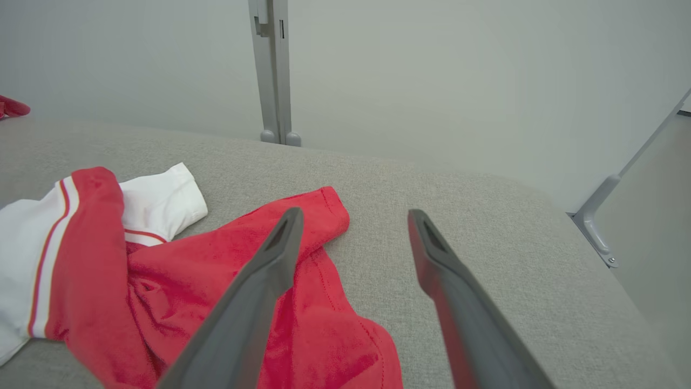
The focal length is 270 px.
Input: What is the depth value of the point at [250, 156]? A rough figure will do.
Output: 40 cm.
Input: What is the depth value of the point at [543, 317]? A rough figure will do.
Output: 25 cm.
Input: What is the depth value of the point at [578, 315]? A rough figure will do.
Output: 25 cm.
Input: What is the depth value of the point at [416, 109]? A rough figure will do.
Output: 66 cm.
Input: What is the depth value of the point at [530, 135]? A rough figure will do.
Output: 69 cm.
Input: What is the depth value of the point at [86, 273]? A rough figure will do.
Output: 19 cm.
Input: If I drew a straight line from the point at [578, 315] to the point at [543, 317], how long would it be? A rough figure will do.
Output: 4 cm.
